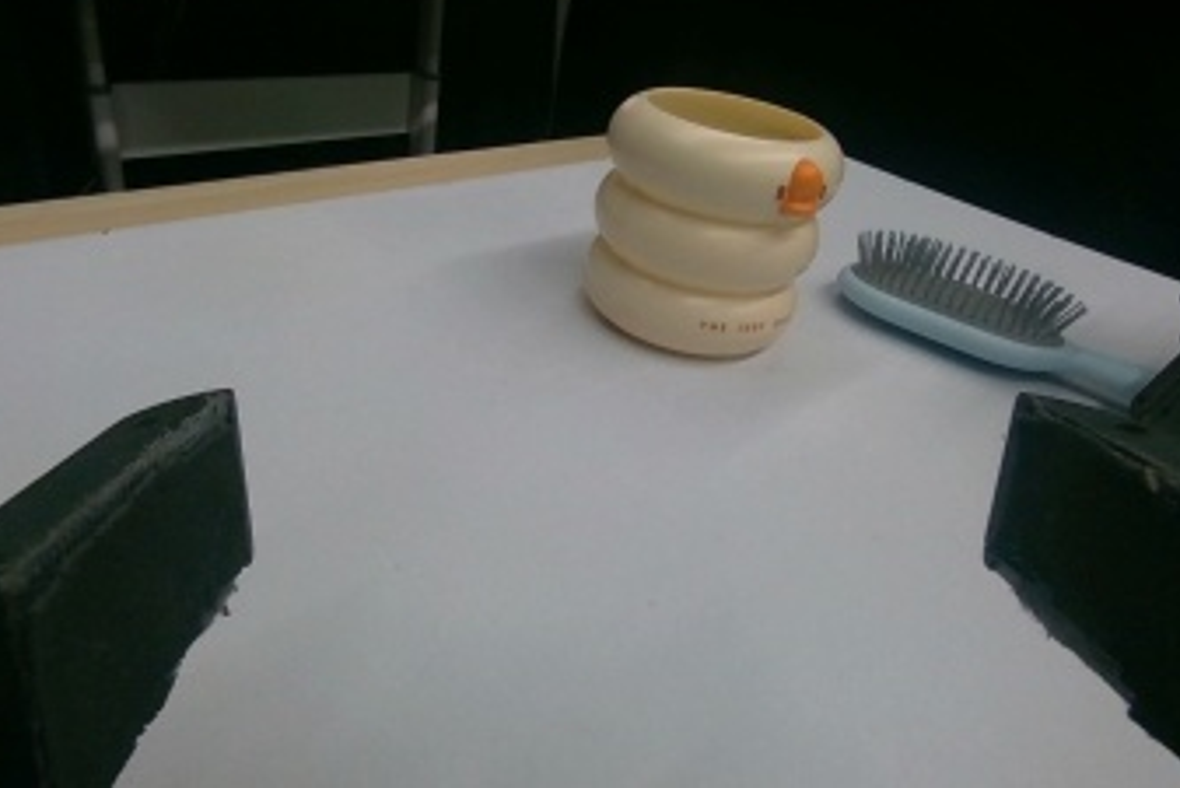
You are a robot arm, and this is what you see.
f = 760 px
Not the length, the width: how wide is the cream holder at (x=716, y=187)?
~10 cm
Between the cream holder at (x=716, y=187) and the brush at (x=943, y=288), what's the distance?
~19 cm
